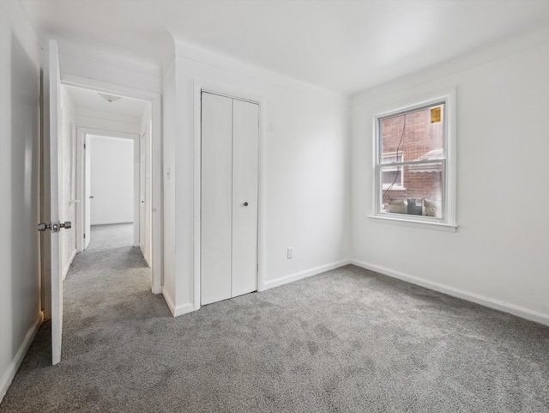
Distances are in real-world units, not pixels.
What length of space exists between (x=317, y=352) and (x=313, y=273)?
1613 mm

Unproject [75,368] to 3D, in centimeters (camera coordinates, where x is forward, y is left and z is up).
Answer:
(167, 126, -103)

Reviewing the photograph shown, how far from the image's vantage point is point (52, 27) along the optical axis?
213 cm

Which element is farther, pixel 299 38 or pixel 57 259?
pixel 299 38

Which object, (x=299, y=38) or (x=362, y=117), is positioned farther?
(x=362, y=117)

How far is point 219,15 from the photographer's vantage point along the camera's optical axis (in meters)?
2.01

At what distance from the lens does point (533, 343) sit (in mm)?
1943

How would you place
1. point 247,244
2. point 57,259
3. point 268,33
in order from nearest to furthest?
point 57,259, point 268,33, point 247,244

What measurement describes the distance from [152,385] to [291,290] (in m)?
1.67

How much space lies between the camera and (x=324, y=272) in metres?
3.53

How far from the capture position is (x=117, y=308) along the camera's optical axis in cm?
251

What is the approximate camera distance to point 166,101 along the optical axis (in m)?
2.64

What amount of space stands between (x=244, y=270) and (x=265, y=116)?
169 cm

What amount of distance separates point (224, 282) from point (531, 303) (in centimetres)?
279

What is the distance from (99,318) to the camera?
2.30 metres

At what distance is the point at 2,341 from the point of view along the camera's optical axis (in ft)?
4.80

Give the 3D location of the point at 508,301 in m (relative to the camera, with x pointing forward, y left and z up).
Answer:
(2.43, -2.16, -0.88)

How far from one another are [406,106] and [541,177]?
1499 mm

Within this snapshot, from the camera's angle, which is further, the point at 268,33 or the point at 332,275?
the point at 332,275

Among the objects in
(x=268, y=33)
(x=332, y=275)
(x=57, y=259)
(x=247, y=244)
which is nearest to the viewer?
(x=57, y=259)

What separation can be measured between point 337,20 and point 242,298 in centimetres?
264

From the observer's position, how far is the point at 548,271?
7.29 feet

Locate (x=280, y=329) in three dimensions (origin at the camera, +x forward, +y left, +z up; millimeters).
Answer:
(2146, -45, -1000)
